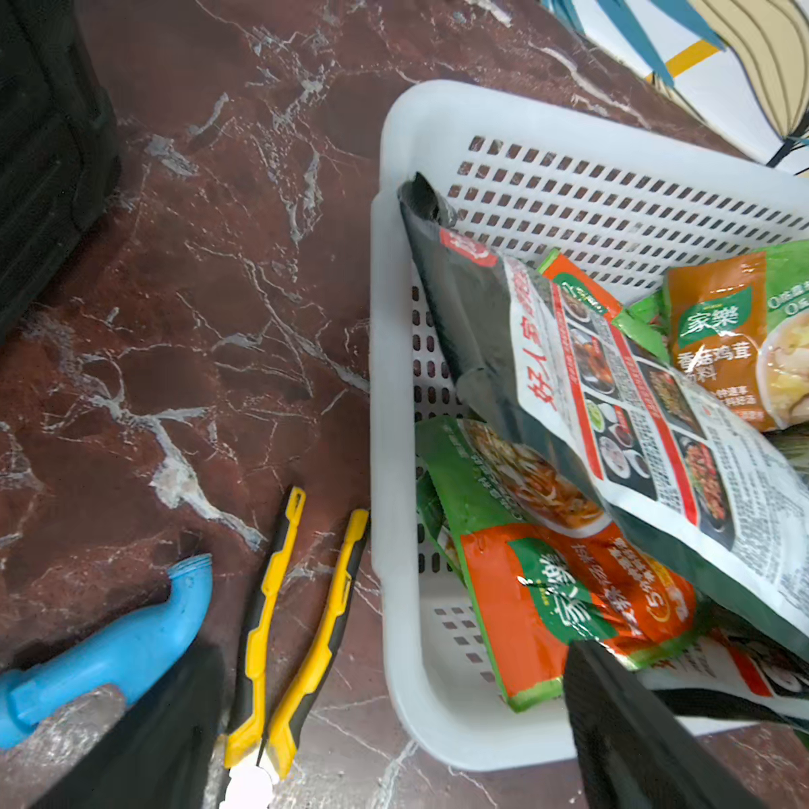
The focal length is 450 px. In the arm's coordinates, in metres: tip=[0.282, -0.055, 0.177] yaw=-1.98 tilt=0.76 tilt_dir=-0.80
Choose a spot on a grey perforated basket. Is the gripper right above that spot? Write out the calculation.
Grey perforated basket: at (392, 349)
Spot straight below the gripper: (290, 570)
Offset right in the image: about 0.022 m
Offset up in the image: about 0.086 m
Image right, in the arm's axes = (cos(yaw), sin(yaw)) = (cos(-1.98), sin(-1.98)) = (-0.398, -0.917)
Image up, in the arm's axes = (-sin(yaw), cos(yaw)) = (0.917, -0.398)
Move = offset right * image right + offset up * image up = 0.022 * (-0.398, -0.917) + 0.086 * (0.917, -0.398) = (0.070, -0.054) m
Target = tip + move = (0.282, -0.055) + (0.070, -0.054) = (0.352, -0.109) m
Length of the move = sqrt(0.070^2 + (-0.054)^2) = 0.088 m
Lined up (within 0.02 m)? 0.088 >= 0.02, so no
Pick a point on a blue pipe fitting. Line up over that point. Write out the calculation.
Blue pipe fitting: at (112, 650)
Spot straight below the gripper: (290, 570)
Offset right in the image: about -0.079 m
Offset up in the image: about -0.028 m
Image right, in the arm's axes = (cos(yaw), sin(yaw)) = (cos(-1.98), sin(-1.98)) = (-0.398, -0.917)
Image up, in the arm's axes = (-sin(yaw), cos(yaw)) = (0.917, -0.398)
Move = offset right * image right + offset up * image up = -0.079 * (-0.398, -0.917) + (-0.028) * (0.917, -0.398) = (0.006, 0.084) m
Target = tip + move = (0.282, -0.055) + (0.006, 0.084) = (0.288, 0.029) m
Length of the move = sqrt(0.006^2 + 0.084^2) = 0.084 m
Lined up before the move (within 0.02 m)? 0.084 >= 0.02, so no
